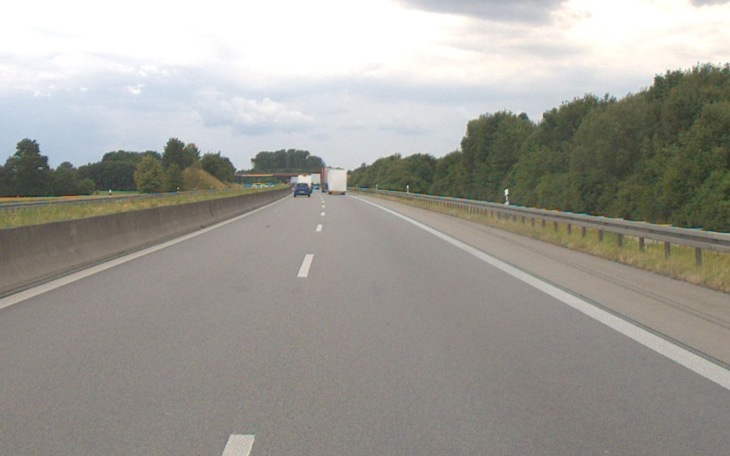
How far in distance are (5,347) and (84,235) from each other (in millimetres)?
11305

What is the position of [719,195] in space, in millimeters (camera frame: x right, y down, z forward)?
(23922, -2124, 79179)

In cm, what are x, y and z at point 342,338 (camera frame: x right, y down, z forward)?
(-22, 103, 1147)

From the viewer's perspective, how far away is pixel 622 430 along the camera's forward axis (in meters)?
7.27

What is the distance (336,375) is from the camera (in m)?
9.26

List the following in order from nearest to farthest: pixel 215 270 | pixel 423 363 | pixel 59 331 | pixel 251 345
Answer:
pixel 423 363
pixel 251 345
pixel 59 331
pixel 215 270

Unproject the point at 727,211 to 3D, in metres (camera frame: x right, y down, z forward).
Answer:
(23.54, -1.04, 76.15)

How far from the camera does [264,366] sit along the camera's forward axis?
32.1ft

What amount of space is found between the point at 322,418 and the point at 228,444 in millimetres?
967

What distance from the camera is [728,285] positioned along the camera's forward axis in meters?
17.4

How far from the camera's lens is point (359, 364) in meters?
9.81

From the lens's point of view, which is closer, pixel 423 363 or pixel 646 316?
pixel 423 363

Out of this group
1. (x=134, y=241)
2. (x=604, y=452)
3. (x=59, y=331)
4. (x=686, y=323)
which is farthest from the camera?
(x=134, y=241)

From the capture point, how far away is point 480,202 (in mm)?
50927

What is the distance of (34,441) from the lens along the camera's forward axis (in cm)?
695

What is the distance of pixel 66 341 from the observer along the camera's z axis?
36.5 ft

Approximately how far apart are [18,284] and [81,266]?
391 cm

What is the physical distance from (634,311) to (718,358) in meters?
3.79

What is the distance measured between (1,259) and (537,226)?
855 inches

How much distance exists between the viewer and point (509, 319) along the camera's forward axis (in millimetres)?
13236

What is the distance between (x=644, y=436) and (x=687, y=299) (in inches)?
347

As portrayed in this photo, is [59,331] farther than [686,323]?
No
